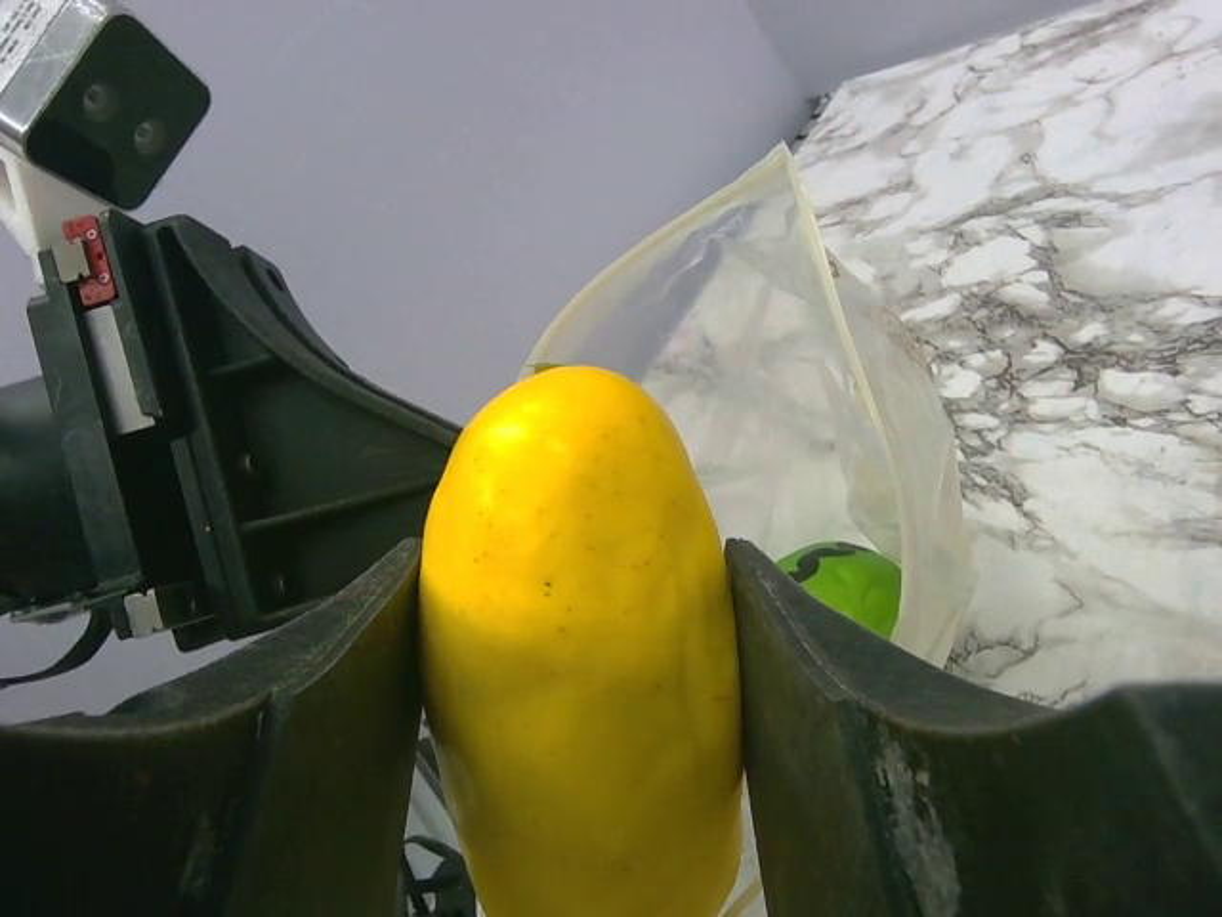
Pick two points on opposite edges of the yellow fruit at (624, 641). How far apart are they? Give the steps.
Real span ≈ 4.9 cm
Edges: (423, 653), (734, 636)
Span in the image = √((734 − 423)² + (653 − 636)²) = 311 px
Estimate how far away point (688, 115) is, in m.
0.71
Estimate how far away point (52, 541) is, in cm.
17.1
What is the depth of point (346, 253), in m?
0.56
